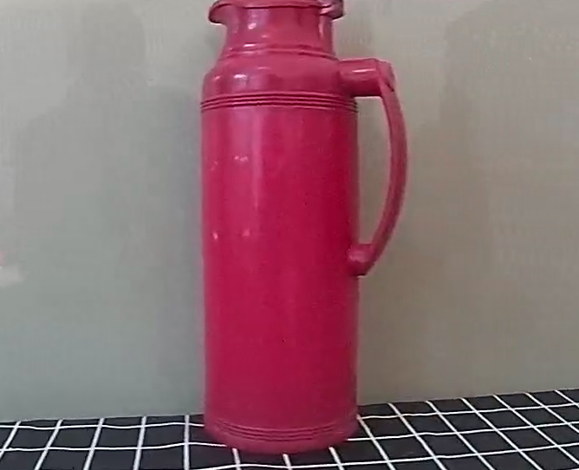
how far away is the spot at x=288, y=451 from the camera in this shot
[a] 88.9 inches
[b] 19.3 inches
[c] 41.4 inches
[b]
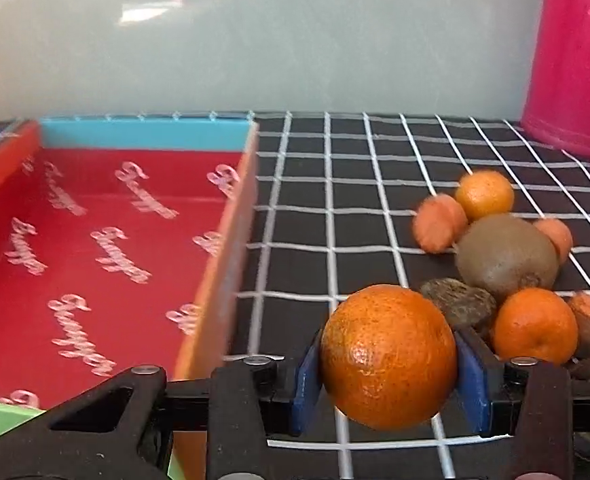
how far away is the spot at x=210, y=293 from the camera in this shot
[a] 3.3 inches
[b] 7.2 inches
[b]
